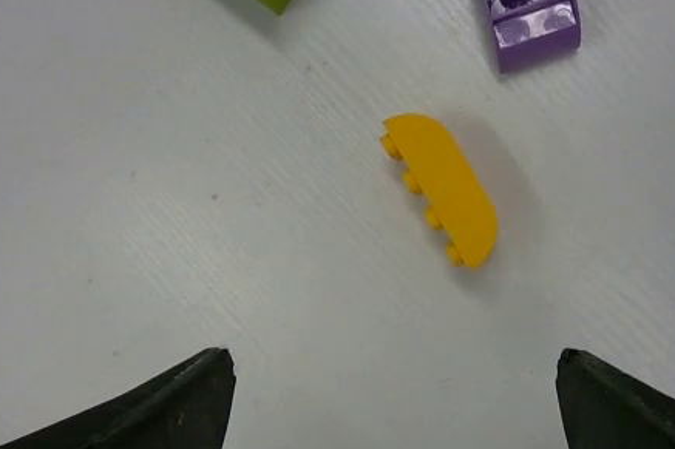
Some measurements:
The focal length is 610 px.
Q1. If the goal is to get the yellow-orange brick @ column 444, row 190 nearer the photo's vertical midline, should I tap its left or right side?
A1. right

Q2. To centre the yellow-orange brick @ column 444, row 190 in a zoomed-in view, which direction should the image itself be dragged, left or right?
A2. left

